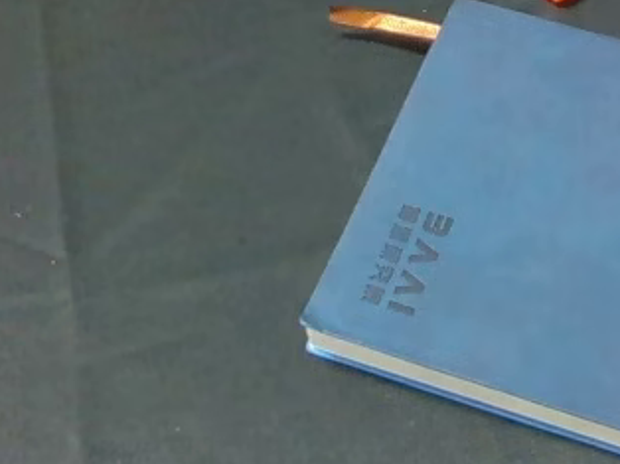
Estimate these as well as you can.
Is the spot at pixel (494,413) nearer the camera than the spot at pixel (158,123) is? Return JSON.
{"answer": true}

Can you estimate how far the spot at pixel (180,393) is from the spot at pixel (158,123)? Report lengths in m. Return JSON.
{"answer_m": 0.110}

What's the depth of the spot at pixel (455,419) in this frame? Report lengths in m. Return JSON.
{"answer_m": 0.371}

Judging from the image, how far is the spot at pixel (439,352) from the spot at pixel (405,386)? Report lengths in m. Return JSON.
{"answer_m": 0.021}

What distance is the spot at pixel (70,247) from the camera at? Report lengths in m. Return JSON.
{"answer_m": 0.419}

